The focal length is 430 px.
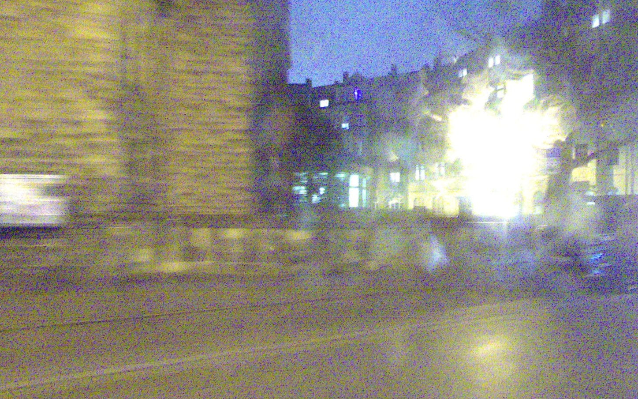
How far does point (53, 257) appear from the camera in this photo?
910 cm

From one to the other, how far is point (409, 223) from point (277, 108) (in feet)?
29.1

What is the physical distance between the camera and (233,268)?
30.0ft

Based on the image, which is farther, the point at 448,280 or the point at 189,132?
the point at 189,132

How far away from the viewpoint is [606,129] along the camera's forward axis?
109 ft

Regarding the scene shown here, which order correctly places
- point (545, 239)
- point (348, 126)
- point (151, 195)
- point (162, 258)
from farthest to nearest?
point (348, 126)
point (151, 195)
point (162, 258)
point (545, 239)

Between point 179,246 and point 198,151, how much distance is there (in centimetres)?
401

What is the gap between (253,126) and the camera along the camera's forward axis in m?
13.9

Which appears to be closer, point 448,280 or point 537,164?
point 448,280

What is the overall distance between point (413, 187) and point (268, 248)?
48.3 meters

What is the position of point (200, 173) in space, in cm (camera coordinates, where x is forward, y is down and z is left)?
(1244, -69, 330)

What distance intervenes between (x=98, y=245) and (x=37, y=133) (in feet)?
8.16

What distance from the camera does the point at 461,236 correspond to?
36.7 feet

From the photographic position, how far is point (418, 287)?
319 inches

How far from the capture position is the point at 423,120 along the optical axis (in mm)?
54071

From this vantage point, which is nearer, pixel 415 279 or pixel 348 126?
pixel 415 279

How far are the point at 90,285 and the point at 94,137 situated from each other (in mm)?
3192

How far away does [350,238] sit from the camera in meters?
9.72

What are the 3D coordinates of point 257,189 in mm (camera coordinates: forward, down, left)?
(14815, -326, 2061)

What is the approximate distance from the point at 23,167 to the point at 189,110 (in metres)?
4.51

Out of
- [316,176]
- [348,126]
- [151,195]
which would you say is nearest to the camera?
[151,195]

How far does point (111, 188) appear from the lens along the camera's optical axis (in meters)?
9.67

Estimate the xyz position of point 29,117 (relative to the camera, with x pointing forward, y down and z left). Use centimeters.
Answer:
(927, -160, 585)
